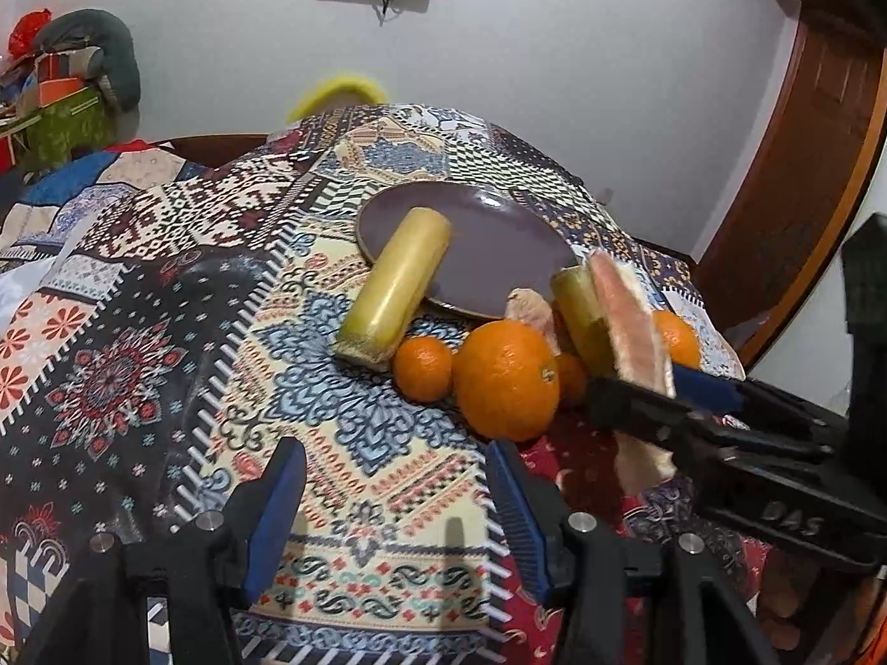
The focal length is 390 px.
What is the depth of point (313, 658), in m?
0.11
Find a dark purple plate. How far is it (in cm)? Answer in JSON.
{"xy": [504, 247], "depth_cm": 33.1}
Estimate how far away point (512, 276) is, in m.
0.30
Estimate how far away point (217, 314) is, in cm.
21.2
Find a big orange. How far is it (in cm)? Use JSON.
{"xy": [504, 368], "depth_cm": 17.6}
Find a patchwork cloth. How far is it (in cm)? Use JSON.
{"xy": [147, 382], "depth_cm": 17.7}
